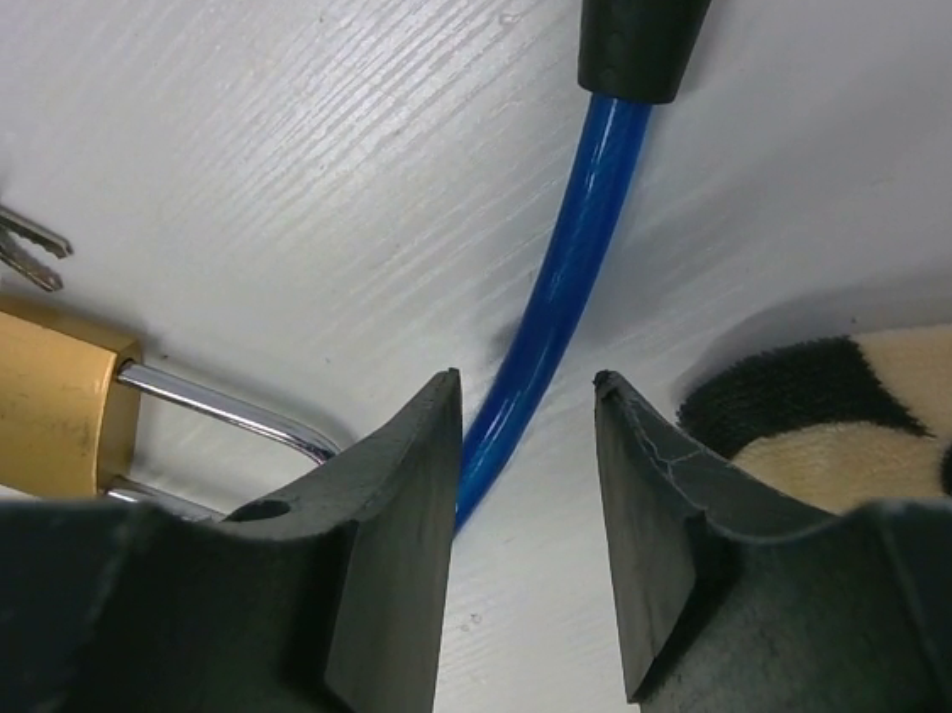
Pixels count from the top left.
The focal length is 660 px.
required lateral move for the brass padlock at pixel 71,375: Left
